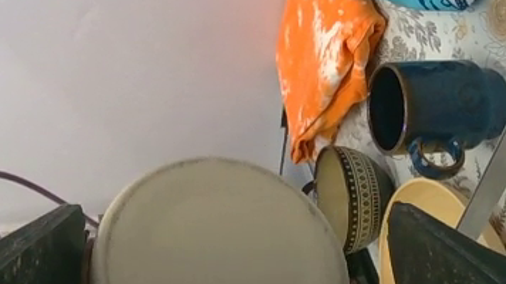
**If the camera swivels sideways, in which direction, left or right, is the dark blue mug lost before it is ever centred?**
left

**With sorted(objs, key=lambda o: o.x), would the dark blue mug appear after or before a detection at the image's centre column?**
after

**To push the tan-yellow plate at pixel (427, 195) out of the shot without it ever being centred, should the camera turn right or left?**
left

